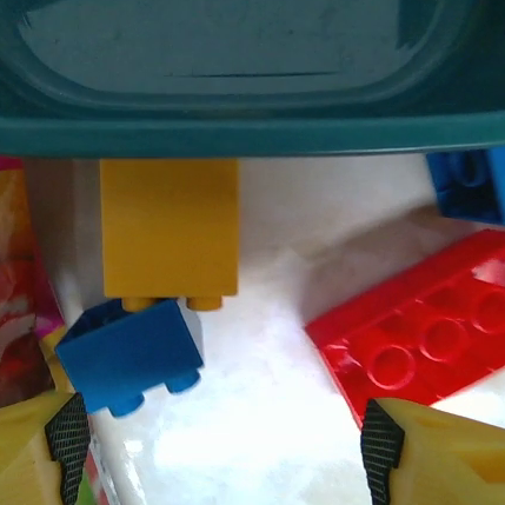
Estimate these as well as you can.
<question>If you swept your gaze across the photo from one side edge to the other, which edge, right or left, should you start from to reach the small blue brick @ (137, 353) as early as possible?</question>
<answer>Left</answer>
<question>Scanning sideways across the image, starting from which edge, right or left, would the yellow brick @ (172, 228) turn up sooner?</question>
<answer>Left</answer>
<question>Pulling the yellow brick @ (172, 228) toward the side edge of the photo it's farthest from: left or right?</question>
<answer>Right</answer>
